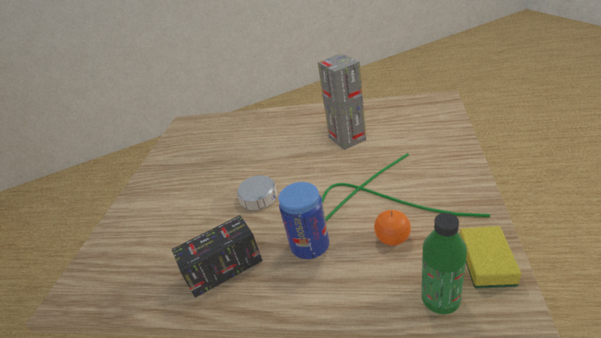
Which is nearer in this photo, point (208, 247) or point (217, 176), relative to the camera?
point (208, 247)

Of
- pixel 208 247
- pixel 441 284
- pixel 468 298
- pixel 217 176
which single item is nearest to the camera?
pixel 441 284

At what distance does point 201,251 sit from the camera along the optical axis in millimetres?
663

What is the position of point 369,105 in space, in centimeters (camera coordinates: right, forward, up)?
(19.6, 110.6, 18.0)

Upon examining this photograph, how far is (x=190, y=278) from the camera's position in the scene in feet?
2.146

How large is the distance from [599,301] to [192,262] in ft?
5.108

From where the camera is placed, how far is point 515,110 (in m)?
2.503

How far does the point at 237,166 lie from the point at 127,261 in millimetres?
333

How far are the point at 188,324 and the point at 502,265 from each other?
50.6 cm

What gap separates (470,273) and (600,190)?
5.606ft

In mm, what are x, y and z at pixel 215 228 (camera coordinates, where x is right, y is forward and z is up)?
(-154, 704, -107)

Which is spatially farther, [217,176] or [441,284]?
[217,176]

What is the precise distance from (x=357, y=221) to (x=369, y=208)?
4.2 cm

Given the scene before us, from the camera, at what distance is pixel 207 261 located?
65.5cm

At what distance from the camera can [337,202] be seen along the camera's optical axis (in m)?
0.811

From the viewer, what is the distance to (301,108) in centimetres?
116.2

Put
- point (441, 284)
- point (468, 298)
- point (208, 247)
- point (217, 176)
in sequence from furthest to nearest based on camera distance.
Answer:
point (217, 176), point (208, 247), point (468, 298), point (441, 284)

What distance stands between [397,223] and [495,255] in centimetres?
15.6

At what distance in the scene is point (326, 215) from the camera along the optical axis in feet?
2.583

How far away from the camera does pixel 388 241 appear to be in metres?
0.673

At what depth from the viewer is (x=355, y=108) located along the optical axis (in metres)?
0.907

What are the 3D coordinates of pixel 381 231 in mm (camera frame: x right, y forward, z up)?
(141, 672, -108)
